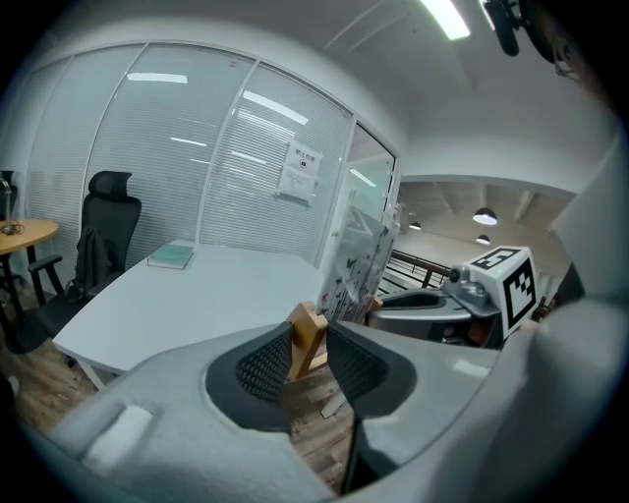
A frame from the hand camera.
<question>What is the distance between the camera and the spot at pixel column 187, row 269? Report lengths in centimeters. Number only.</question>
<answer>54.9</answer>
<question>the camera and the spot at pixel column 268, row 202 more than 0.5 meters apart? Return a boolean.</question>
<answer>true</answer>
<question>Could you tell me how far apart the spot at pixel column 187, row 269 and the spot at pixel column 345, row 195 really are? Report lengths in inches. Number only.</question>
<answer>62.1</answer>
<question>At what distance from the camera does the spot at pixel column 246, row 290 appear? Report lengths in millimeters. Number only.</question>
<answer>564</answer>
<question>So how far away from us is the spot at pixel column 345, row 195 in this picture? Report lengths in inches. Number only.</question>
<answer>63.3</answer>
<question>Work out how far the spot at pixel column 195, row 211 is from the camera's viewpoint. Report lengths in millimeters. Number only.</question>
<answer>908</answer>
